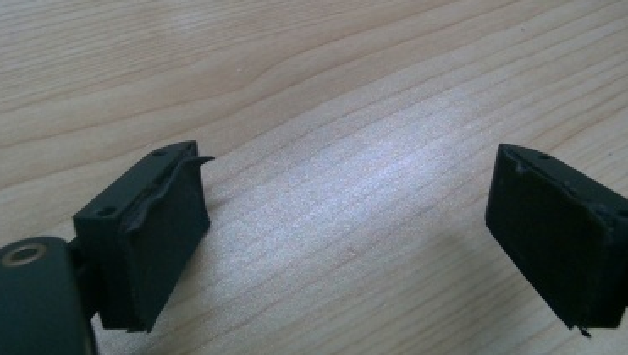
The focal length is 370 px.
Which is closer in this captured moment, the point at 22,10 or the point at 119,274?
the point at 119,274

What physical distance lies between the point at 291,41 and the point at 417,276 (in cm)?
9.3

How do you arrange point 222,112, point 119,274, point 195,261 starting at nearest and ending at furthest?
point 119,274
point 195,261
point 222,112

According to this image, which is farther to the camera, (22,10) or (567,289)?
(22,10)

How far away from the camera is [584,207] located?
67 millimetres

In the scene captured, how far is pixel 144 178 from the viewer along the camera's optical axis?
7.5cm

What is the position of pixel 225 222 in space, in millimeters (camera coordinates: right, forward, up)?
(-25, 105, -13)

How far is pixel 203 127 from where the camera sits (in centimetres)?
11.7

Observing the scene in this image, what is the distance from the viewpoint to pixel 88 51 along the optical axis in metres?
0.125

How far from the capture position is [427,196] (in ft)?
0.376

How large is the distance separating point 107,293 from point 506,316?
98 mm

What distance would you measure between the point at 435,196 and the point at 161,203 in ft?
0.263

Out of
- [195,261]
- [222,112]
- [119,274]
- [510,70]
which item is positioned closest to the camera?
[119,274]

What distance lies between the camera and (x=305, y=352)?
0.093 meters

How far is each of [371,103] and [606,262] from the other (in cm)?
8.2

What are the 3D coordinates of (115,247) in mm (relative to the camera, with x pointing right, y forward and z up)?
(-34, 64, -12)

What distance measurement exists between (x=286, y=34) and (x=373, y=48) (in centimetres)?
3.3

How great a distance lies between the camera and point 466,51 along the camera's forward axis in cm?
14.4

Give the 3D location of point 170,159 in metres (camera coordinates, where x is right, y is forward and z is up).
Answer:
(-0.031, 0.081, 0.004)

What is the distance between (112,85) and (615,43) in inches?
8.01

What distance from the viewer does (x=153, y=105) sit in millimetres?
119

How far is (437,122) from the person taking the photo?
0.127 meters
